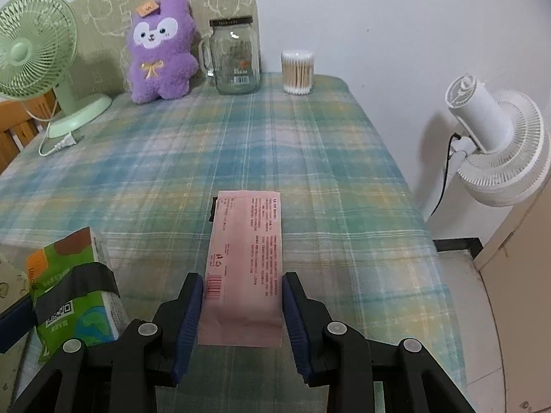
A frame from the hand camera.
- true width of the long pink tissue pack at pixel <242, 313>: 37 millimeters
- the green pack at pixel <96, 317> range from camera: 97 millimeters
